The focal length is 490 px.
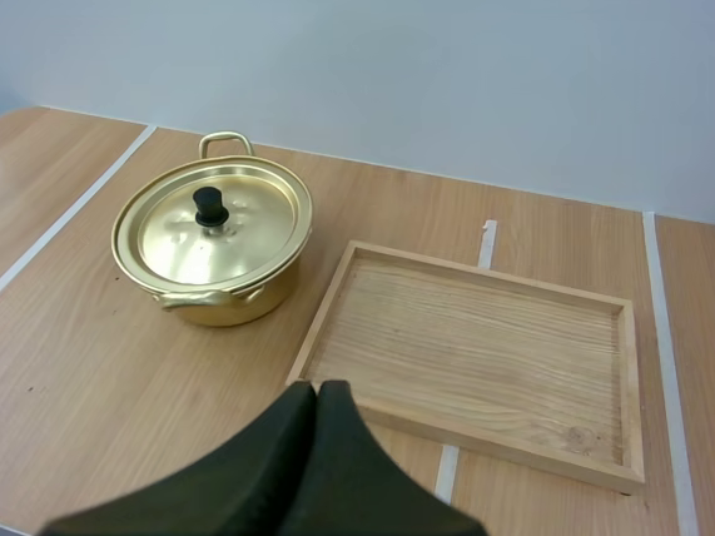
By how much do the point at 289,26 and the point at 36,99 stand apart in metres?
0.420

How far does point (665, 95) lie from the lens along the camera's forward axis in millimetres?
424

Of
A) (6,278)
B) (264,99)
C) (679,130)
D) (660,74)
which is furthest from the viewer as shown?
(264,99)

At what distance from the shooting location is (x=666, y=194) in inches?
19.53

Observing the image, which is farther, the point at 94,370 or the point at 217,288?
the point at 94,370

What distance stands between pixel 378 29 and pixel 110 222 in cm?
34.5

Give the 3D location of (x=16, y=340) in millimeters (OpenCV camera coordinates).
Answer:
(-301, 64, 435)

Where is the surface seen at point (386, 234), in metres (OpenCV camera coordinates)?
(0.030, -0.035, 0.507)

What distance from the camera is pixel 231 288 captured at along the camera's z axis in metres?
0.370

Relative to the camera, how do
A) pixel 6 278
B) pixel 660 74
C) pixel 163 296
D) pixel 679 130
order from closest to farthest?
pixel 163 296 < pixel 660 74 < pixel 679 130 < pixel 6 278

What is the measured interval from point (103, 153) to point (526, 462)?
0.586 m

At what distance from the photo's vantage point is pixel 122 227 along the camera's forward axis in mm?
422

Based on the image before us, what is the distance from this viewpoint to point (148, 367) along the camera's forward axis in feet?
1.357

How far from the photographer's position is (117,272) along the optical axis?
0.484 meters

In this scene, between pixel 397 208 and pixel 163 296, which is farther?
pixel 397 208

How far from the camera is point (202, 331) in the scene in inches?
17.19

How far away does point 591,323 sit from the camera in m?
0.418

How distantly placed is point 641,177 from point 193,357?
473 millimetres

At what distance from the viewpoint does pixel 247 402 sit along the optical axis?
0.390 m

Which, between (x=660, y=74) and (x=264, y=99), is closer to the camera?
(x=660, y=74)

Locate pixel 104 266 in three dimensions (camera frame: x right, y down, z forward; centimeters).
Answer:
(-25.2, -0.2, 48.9)

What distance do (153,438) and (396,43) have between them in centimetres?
40.8

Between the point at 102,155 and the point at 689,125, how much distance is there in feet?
2.121
